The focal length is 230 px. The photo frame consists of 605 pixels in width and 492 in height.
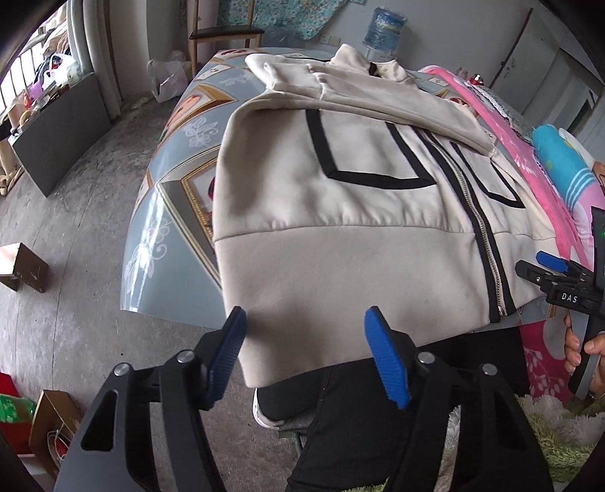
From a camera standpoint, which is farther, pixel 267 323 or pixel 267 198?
pixel 267 198

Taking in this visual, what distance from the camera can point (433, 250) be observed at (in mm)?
159

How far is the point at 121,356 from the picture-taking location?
456mm

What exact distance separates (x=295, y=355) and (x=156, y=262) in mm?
109

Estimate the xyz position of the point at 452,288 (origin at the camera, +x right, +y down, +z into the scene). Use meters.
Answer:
(0.116, 0.026, 0.152)

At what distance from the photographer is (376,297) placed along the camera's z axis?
0.141m

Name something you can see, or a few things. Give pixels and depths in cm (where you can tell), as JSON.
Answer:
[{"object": "cream zip-up jacket", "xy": [340, 196], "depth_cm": 16.1}, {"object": "patterned table", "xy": [166, 212], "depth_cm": 15.2}, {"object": "water bottle", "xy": [383, 30]}, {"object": "wooden chair", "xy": [227, 38]}]

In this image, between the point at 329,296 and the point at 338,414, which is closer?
the point at 329,296

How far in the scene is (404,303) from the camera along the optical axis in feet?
0.471

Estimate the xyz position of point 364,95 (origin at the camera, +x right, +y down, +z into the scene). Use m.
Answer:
(0.087, -0.224, 0.264)

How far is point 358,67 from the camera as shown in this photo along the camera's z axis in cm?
35.0

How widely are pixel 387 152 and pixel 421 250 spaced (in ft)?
0.400

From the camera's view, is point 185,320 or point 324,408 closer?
point 185,320

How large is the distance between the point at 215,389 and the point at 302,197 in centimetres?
12.5

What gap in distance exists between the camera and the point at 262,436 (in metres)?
0.449

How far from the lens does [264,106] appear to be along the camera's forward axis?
0.207 metres

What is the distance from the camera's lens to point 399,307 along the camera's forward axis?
0.467 feet

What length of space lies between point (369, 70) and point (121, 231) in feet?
2.813
